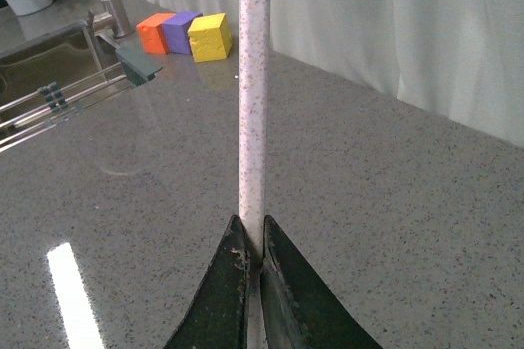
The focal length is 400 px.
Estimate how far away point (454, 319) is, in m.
0.267
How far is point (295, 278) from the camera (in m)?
0.076
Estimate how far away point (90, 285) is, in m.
0.368
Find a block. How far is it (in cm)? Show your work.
Position in the image: (209, 32)
Endpoints: (206, 16), (214, 59)
Apparent span = sqrt((214 - 206)^2 + (59 - 16)^2) = 44 px
True span ≈ 7.7 cm
Depth = focal length * true span / apparent span = 400 * 7.7 / 44 = 70.0 cm
